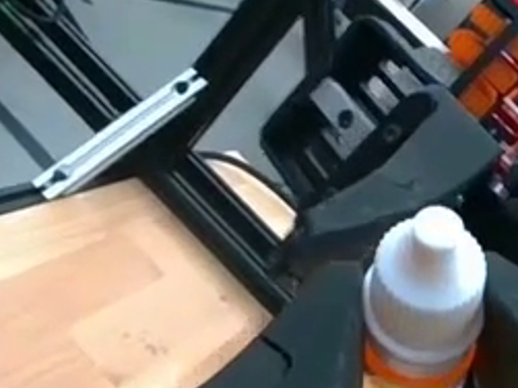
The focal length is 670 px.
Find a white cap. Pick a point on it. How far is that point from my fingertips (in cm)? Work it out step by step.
Where the fingertips would meet: at (415, 278), depth ~ 10.9 cm
White cap: at (426, 273), depth ~ 8.7 cm
Ahead = object depth - fingertip depth = 8.7 - 10.9 = -2.2 cm
Right of the fingertips ~ -0.1 cm
Down from the fingertips ~ -0.4 cm
Distance = sqrt(ahead**2 + right**2 + down**2) = sqrt((-2.2)**2 + (-0.1)**2 + (-0.4)**2) = 2.2 cm
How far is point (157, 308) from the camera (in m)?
0.469
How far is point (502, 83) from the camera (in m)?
2.272
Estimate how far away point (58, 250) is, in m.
0.444
